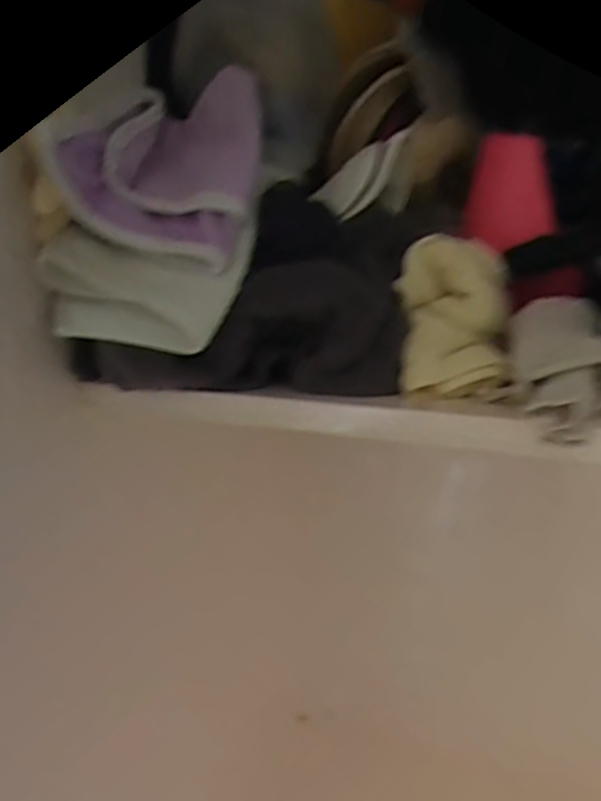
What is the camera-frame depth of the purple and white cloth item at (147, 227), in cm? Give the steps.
Edge pixels: (147, 88), (147, 348)
Actual size across the view ≈ 19.0 cm
Size in the image = 348 - 88 = 260 px
Focal length ≈ 640 px
Depth = focal length * actual size / size in the image = 640 * 19.0 / 260 = 46.8 cm
